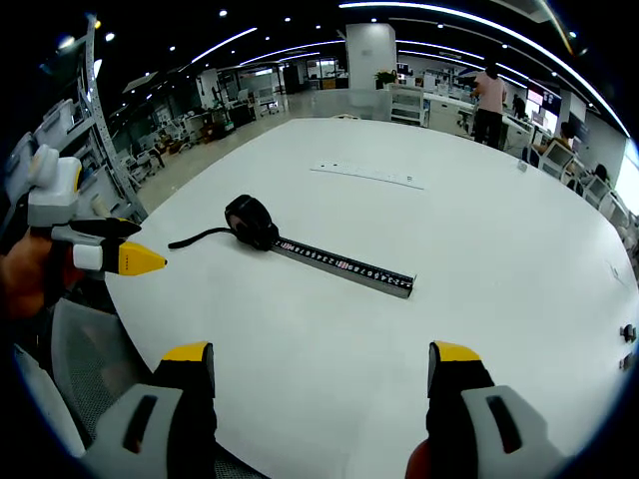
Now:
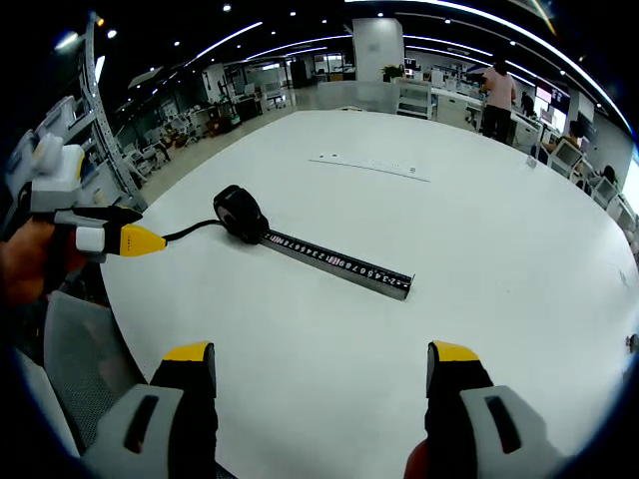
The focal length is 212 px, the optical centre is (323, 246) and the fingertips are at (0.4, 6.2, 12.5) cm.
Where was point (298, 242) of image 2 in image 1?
[308, 249]
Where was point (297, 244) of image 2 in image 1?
[307, 251]
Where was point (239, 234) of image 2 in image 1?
[249, 241]
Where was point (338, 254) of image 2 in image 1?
[347, 259]
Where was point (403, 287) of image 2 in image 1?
[406, 287]
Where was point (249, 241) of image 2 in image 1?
[260, 248]
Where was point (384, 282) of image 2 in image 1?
[390, 283]
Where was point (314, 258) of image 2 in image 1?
[324, 263]
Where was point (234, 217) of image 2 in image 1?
[246, 224]
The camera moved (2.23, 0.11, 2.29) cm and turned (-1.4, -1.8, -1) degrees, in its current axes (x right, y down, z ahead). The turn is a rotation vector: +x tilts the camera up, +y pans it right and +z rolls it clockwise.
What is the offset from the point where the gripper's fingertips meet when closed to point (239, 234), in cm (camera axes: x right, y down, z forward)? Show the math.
In image 1: (249, 241)
Lens distortion: too large to triangulate
Depth ≈ 32.4 cm
Right of the camera ≈ -13.7 cm
Down from the camera ≈ -2.0 cm
From the fingertips = (right, down, depth) - fingertips = (-13.7, -2.0, 32.4) - (0.4, 6.2, 12.5) = (-14.1, -8.2, 19.9) cm
Between the fingers? no
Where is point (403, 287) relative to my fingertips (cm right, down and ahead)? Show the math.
In image 1: (406, 287)
Lens distortion: too large to triangulate
Depth ≈ 23.2 cm
Right of the camera ≈ 9.3 cm
Down from the camera ≈ 4.9 cm
From the fingertips = (right, down, depth) - fingertips = (9.3, 4.9, 23.2) - (0.4, 6.2, 12.5) = (8.9, -1.3, 10.7) cm
Between the fingers? no
